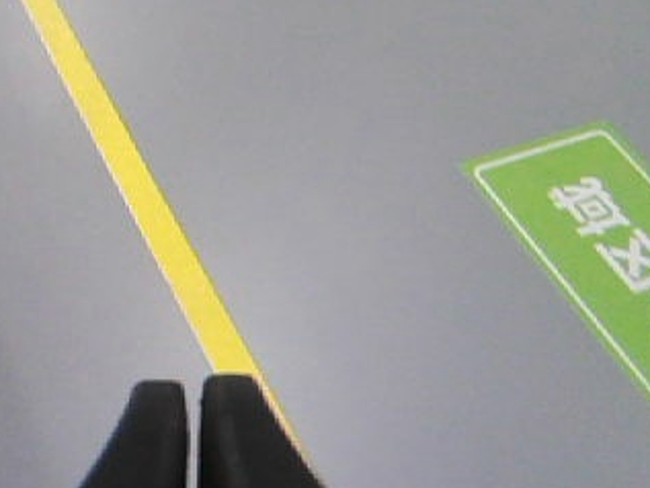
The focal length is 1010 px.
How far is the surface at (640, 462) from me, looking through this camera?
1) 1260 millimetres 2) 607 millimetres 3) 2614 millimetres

1

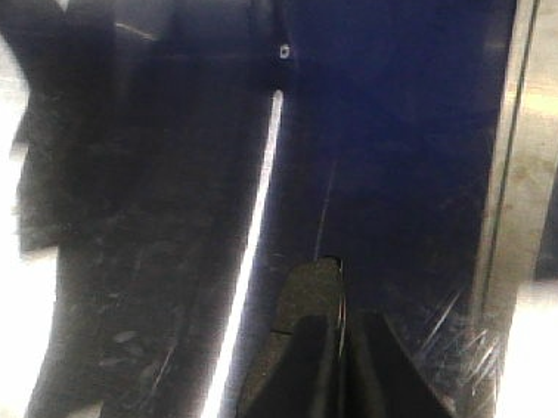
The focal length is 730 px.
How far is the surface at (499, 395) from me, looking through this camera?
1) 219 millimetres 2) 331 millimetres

2

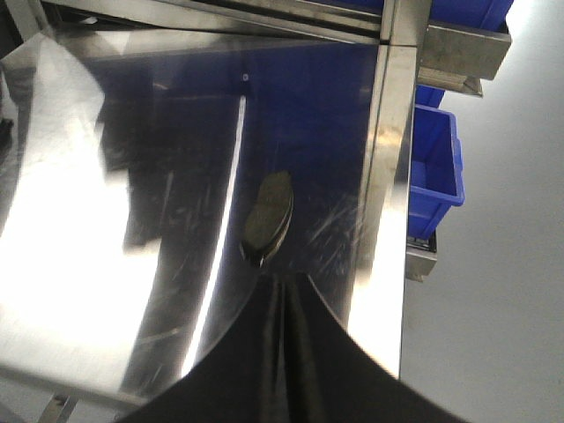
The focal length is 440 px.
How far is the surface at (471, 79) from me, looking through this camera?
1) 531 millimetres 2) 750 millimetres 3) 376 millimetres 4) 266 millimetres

2

